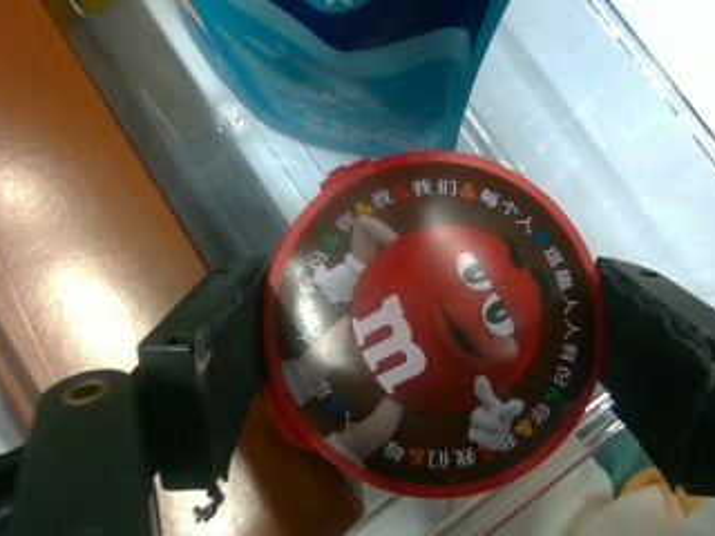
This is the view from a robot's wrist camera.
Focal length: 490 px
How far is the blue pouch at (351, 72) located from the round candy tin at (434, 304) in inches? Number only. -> 2
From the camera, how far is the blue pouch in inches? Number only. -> 4
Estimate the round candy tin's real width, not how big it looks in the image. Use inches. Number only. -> 2
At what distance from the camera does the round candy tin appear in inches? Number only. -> 3
